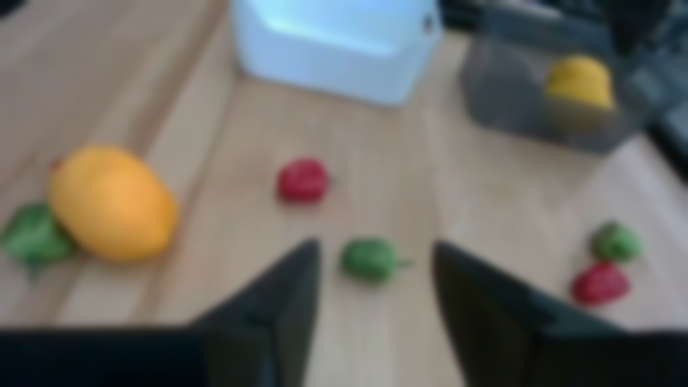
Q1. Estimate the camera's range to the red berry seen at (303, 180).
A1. roughly 0.258m

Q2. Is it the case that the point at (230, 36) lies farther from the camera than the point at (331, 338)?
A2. yes

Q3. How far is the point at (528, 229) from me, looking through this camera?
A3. roughly 0.298m

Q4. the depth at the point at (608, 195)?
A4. roughly 0.350m

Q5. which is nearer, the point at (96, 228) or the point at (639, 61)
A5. the point at (96, 228)

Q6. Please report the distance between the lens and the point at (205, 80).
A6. roughly 0.335m

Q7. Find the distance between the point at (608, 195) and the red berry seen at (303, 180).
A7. roughly 0.312m

